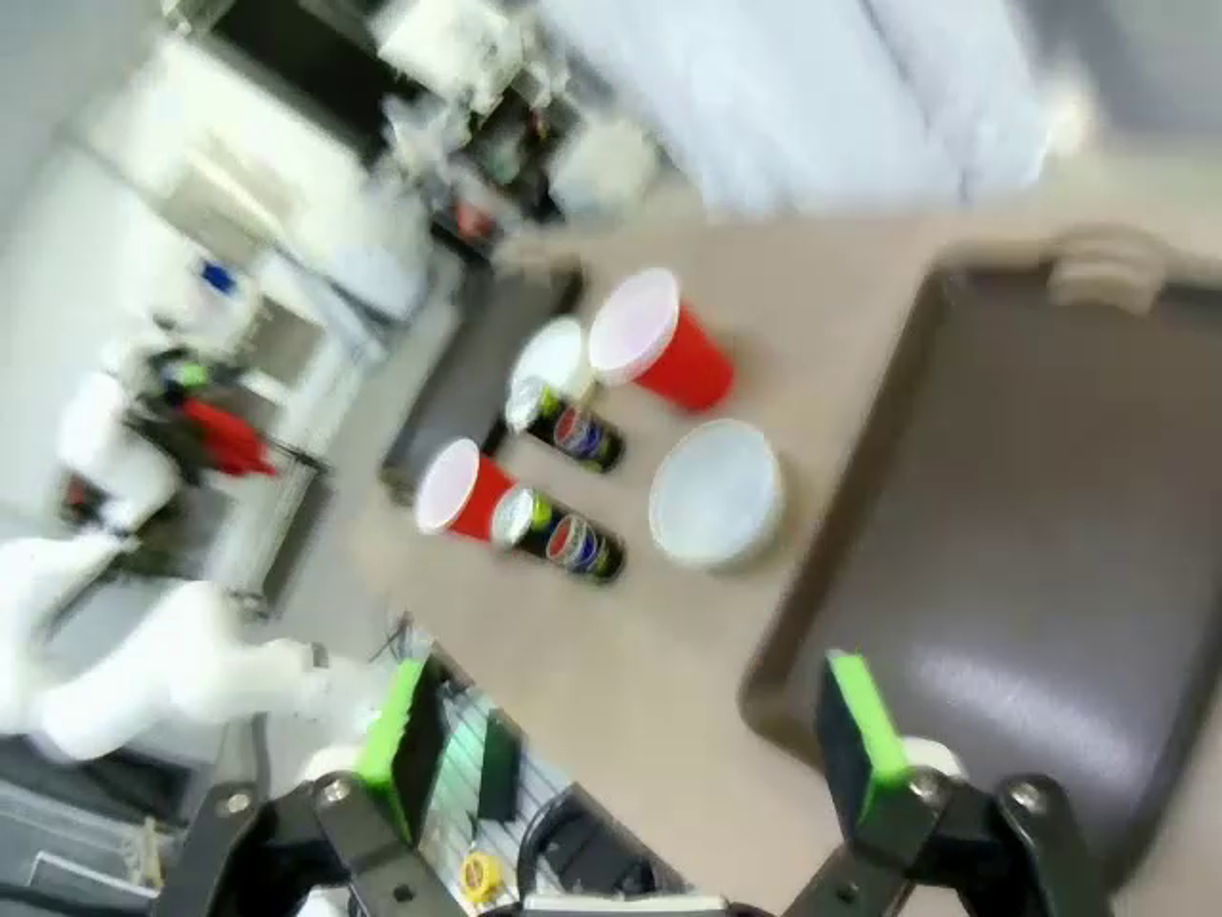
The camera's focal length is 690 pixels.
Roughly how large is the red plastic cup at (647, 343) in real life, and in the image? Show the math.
Physical size ≈ 12.7 cm
Edges: (614, 291), (691, 410)
Size in the image = √((691 - 614)² + (410 - 291)²) = 142 px
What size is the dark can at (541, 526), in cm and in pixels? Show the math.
Physical size ≈ 12.0 cm
Edges: (497, 509), (623, 559)
Size in the image = √((623 - 497)² + (559 - 509)²) = 136 px
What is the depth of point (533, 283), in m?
0.999
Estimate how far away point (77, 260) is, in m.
3.136
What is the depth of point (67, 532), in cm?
337.2
